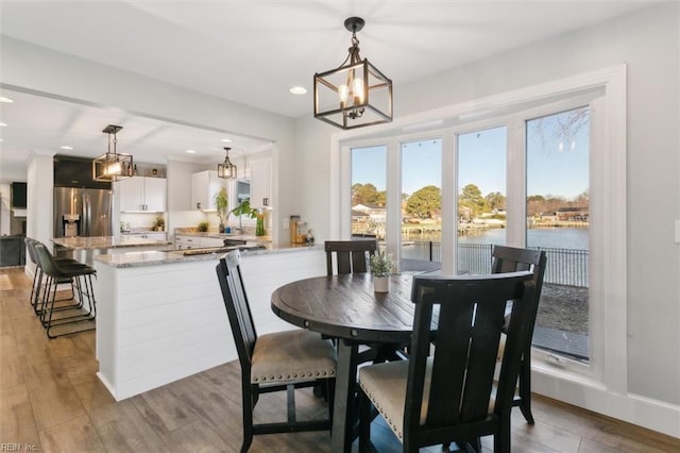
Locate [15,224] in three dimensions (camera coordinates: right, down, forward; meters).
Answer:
(-9.63, -0.05, 9.66)

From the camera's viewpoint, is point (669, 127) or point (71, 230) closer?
point (669, 127)

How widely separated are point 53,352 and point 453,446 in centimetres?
357

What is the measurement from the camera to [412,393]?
1.18 meters

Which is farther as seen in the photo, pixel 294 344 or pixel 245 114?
pixel 245 114

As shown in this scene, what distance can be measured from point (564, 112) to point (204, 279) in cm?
313

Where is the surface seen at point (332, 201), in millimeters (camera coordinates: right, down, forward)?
(-91, -287, 3734)

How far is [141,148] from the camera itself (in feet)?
19.0

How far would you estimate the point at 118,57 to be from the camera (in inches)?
98.9

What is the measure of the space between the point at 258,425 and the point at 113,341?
1411 millimetres

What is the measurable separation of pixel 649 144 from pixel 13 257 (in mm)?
12035

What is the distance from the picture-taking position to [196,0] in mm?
1907

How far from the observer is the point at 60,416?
210 centimetres

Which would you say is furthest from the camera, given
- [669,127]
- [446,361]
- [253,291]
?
[253,291]

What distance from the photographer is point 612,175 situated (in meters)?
2.09

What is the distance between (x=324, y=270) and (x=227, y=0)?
271 centimetres

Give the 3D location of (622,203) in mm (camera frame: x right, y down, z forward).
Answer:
(1779, -144, 2053)

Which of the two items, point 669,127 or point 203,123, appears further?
point 203,123

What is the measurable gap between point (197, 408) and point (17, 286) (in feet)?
20.2

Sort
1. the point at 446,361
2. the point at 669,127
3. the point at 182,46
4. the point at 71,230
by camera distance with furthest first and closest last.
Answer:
the point at 71,230, the point at 182,46, the point at 669,127, the point at 446,361

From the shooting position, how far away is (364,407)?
1.68 m

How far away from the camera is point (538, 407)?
2227mm

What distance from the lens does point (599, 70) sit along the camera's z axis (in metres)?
2.11
